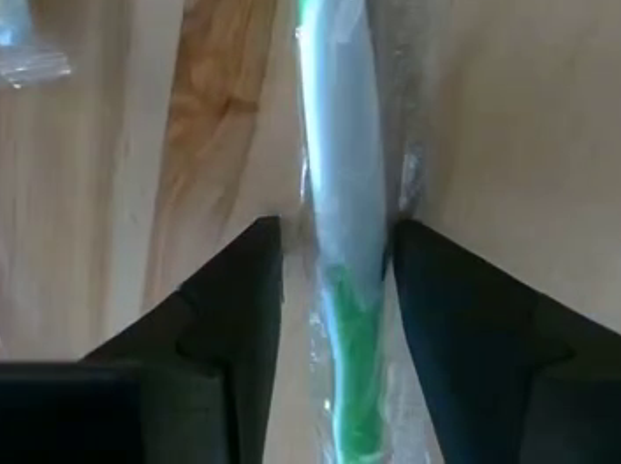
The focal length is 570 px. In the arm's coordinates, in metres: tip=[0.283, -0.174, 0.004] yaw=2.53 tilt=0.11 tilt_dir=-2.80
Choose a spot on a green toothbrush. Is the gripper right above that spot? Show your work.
Green toothbrush: at (342, 199)
Spot straight below the gripper: (337, 250)
Error right in the image ≈ -0.002 m
Error up in the image ≈ 0.015 m
Image right, in the arm's axes = (cos(yaw), sin(yaw)) = (cos(2.53), sin(2.53)) = (-0.819, 0.574)
Image up, in the arm's axes = (-sin(yaw), cos(yaw)) = (-0.574, -0.819)
Move = error right × image right + error up × image up = -0.002 × (-0.819, 0.574) + 0.015 × (-0.574, -0.819) = (-0.007, -0.013) m
Goal = tip + move = (0.283, -0.174) + (-0.007, -0.013) = (0.276, -0.187) m
Length of the move = √((-0.007)² + (-0.013)²) = 0.015 m
Lined up (within 0.02 m)? 0.015 < 0.02, so yes
